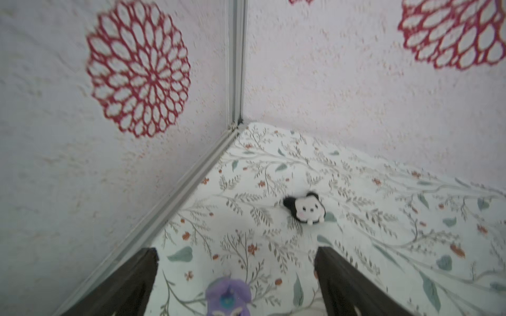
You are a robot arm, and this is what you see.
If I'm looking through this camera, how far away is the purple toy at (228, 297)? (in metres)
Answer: Around 0.162 metres.
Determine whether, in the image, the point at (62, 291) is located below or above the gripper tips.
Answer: In the image, the point at (62, 291) is below the gripper tips.
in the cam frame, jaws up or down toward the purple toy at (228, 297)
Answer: Down, toward the purple toy at (228, 297).
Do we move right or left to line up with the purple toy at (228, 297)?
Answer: Confirmed: left.
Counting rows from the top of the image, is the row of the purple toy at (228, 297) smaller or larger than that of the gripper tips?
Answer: The row number is larger for the purple toy at (228, 297).
